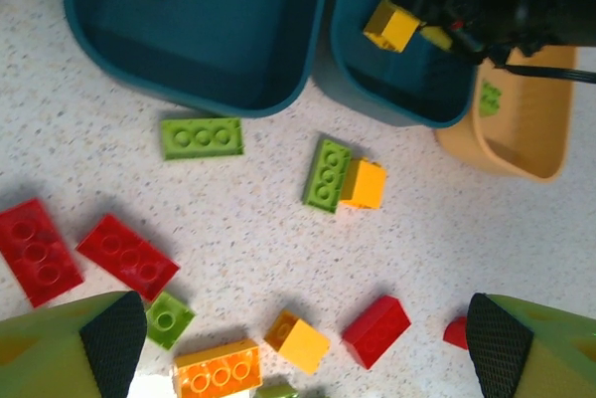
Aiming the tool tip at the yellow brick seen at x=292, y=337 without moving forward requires 1 centimeter left and 19 centimeters down.
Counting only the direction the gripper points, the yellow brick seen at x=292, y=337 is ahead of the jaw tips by 15 centimeters.
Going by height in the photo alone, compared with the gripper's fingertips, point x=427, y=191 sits higher.
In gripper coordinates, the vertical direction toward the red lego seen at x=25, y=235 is down.
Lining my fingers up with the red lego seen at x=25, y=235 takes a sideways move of 18 centimeters left.
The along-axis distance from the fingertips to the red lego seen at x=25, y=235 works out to 13 centimeters.
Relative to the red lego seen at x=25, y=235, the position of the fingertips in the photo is lower.
